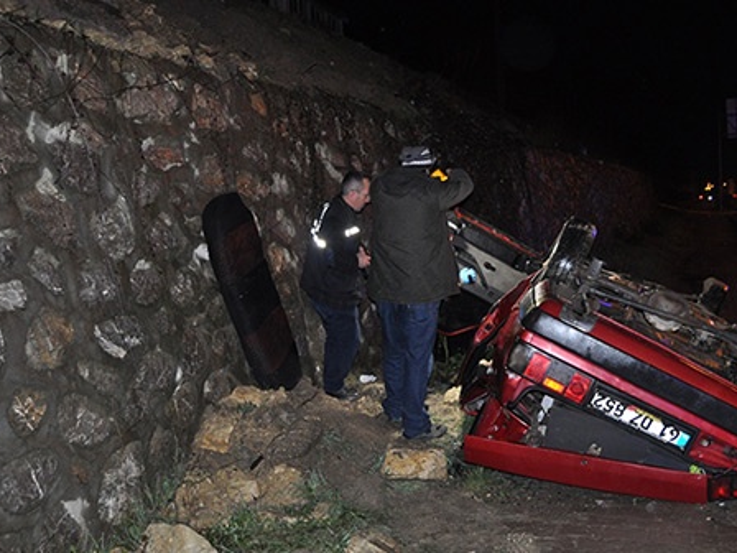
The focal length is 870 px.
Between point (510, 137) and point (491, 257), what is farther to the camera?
point (510, 137)

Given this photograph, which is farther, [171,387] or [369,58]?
[369,58]

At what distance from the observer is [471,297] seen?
8.26 m

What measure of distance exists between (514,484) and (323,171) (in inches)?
147

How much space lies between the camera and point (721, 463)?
505 cm

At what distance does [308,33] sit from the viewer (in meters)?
12.9

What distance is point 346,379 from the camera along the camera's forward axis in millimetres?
7615

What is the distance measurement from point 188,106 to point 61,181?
1.66 m

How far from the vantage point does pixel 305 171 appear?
798cm

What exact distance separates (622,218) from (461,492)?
76.7ft

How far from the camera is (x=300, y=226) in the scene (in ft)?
25.2

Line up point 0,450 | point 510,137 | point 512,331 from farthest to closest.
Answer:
1. point 510,137
2. point 512,331
3. point 0,450

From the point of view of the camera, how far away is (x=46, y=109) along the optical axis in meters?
4.90

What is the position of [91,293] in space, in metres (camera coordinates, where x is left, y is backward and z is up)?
(1.53, -4.95, -0.10)

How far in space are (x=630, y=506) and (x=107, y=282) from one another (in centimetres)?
345

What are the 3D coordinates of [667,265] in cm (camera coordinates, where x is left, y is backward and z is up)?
(-726, -2088, 26)

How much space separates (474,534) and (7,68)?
11.8ft

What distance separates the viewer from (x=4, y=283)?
440cm

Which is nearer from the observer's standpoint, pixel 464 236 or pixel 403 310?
pixel 403 310

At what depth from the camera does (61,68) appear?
16.8 feet

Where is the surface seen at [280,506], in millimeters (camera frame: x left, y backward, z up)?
(509, -5118, -1332)

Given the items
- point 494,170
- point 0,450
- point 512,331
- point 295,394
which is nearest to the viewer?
point 0,450

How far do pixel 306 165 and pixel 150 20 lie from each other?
5.88ft
